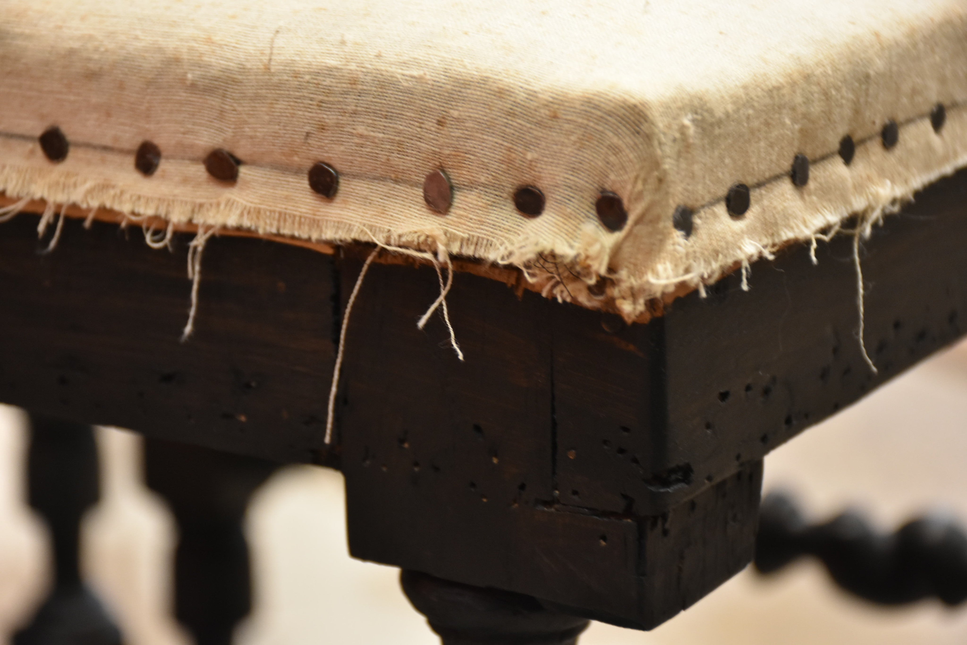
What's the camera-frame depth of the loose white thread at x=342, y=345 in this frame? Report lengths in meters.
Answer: ~0.337 meters
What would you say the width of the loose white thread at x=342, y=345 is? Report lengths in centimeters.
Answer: ~0.1 centimeters
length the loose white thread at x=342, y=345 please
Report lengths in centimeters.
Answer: ~4.0 centimeters
